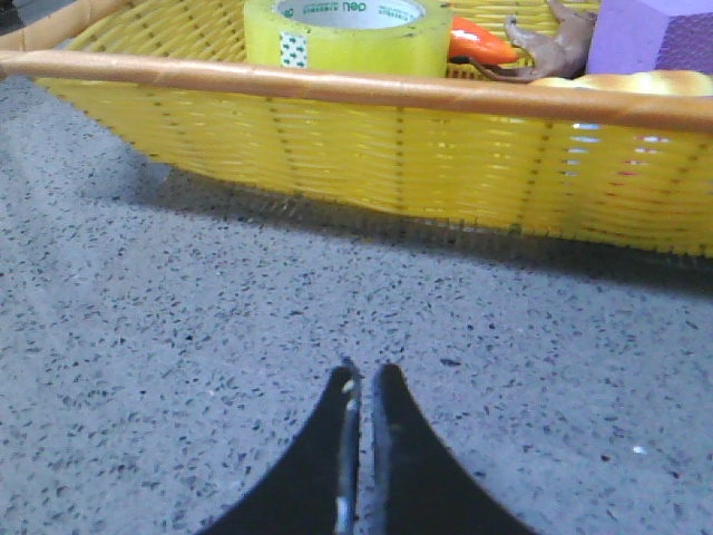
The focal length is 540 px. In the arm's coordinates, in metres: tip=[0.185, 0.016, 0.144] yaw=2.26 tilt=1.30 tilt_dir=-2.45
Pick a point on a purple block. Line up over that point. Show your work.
Purple block: at (642, 36)
Spot straight below the gripper: (366, 502)
Error right in the picture ≈ 0.149 m
Error up in the picture ≈ 0.218 m
Picture right, in the arm's axes = (cos(yaw), sin(yaw)) = (cos(2.26), sin(2.26)) = (-0.636, 0.772)
Picture up, in the arm's axes = (-sin(yaw), cos(yaw)) = (-0.772, -0.636)
Move = error right · picture right + error up · picture up = 0.149 · (-0.636, 0.772) + 0.218 · (-0.772, -0.636) = (-0.263, -0.024) m
Target = tip + move = (0.185, 0.016) + (-0.263, -0.024) = (-0.078, -0.008) m
Distance to move = √((-0.263)² + (-0.024)²) = 0.264 m
Lined up before moving (within 0.02 m)? 0.264 ≥ 0.02, so no
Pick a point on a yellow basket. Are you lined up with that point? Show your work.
Yellow basket: at (595, 166)
Spot straight below the gripper: (366, 502)
Error right in the picture ≈ 0.075 m
Error up in the picture ≈ 0.080 m
Picture right, in the arm's axes = (cos(yaw), sin(yaw)) = (cos(2.26), sin(2.26)) = (-0.636, 0.772)
Picture up, in the arm's axes = (-sin(yaw), cos(yaw)) = (-0.772, -0.636)
Move = error right · picture right + error up · picture up = 0.075 · (-0.636, 0.772) + 0.080 · (-0.772, -0.636) = (-0.109, 0.007) m
Target = tip + move = (0.185, 0.016) + (-0.109, 0.007) = (0.076, 0.023) m
Distance to move = √((-0.109)² + 0.007²) = 0.109 m
Lined up (within 0.02 m)? 0.109 ≥ 0.02, so no
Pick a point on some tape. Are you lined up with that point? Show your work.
Tape: at (358, 36)
Spot straight below the gripper: (366, 502)
Error right in the picture ≈ 0.002 m
Error up in the picture ≈ 0.186 m
Picture right, in the arm's axes = (cos(yaw), sin(yaw)) = (cos(2.26), sin(2.26)) = (-0.636, 0.772)
Picture up, in the arm's axes = (-sin(yaw), cos(yaw)) = (-0.772, -0.636)
Move = error right · picture right + error up · picture up = 0.002 · (-0.636, 0.772) + 0.186 · (-0.772, -0.636) = (-0.145, -0.117) m
Target = tip + move = (0.185, 0.016) + (-0.145, -0.117) = (0.040, -0.101) m
Distance to move = √((-0.145)² + (-0.117)²) = 0.186 m
Lined up (within 0.02 m)? 0.186 ≥ 0.02, so no
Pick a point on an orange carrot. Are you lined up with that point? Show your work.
Orange carrot: at (471, 41)
Spot straight below the gripper: (366, 502)
Error right in the picture ≈ 0.073 m
Error up in the picture ≈ 0.274 m
Picture right, in the arm's axes = (cos(yaw), sin(yaw)) = (cos(2.26), sin(2.26)) = (-0.636, 0.772)
Picture up, in the arm's axes = (-sin(yaw), cos(yaw)) = (-0.772, -0.636)
Move = error right · picture right + error up · picture up = 0.073 · (-0.636, 0.772) + 0.274 · (-0.772, -0.636) = (-0.258, -0.118) m
Target = tip + move = (0.185, 0.016) + (-0.258, -0.118) = (-0.073, -0.102) m
Distance to move = √((-0.258)² + (-0.118)²) = 0.284 m
Lined up (within 0.02 m)? 0.284 ≥ 0.02, so no
